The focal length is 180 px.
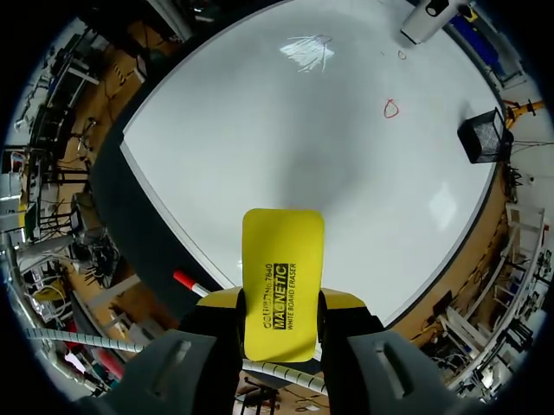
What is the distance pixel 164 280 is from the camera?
25.2cm

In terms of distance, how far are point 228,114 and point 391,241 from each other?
28.5cm

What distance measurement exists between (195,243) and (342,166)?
22.3 centimetres

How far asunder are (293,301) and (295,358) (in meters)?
0.046

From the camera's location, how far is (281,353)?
9.3 cm

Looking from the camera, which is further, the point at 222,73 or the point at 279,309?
the point at 222,73

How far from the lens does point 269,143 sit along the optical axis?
216mm

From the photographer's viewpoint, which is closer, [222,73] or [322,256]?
[322,256]

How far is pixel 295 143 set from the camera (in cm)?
21.5

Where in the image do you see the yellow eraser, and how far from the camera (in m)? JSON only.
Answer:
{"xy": [282, 269], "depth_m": 0.098}

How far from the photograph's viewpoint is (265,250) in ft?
0.325

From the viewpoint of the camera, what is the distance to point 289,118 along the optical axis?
0.212 metres

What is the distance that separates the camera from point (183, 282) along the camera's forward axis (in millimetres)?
239

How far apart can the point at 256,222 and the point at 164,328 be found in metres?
1.739

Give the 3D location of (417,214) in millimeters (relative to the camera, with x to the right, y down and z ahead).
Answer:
(199, 5, 212)

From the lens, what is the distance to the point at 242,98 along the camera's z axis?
212 mm

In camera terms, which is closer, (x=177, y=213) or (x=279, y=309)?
(x=279, y=309)

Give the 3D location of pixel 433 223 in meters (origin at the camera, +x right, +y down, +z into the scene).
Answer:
(0.237, 0.018, 0.211)
